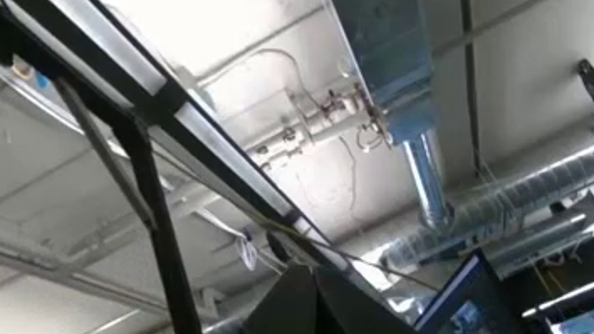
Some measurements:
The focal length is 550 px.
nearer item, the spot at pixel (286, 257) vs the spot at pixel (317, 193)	the spot at pixel (317, 193)
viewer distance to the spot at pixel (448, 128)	4.23 m
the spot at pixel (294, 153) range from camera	3.54 m
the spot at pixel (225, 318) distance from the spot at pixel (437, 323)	4.00 m
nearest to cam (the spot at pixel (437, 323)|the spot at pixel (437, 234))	the spot at pixel (437, 323)
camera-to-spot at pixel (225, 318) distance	5.19 m
